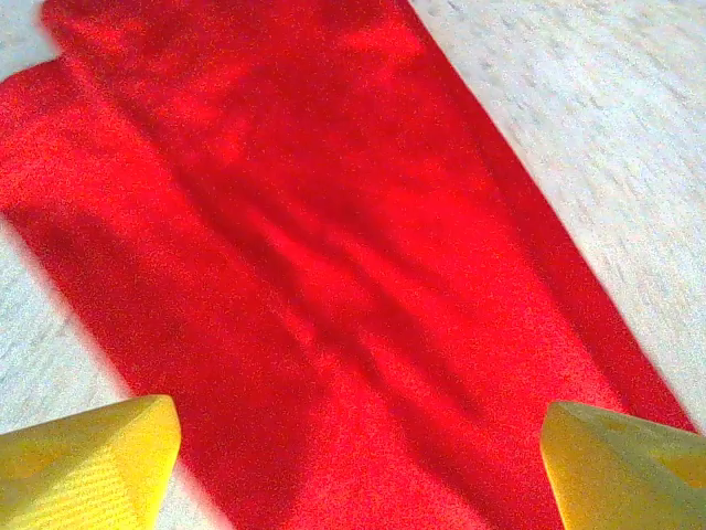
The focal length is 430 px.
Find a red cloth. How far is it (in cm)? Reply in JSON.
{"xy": [268, 195], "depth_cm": 19.8}
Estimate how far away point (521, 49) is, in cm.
20.7
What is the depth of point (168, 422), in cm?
9.0
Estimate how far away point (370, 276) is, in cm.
20.5
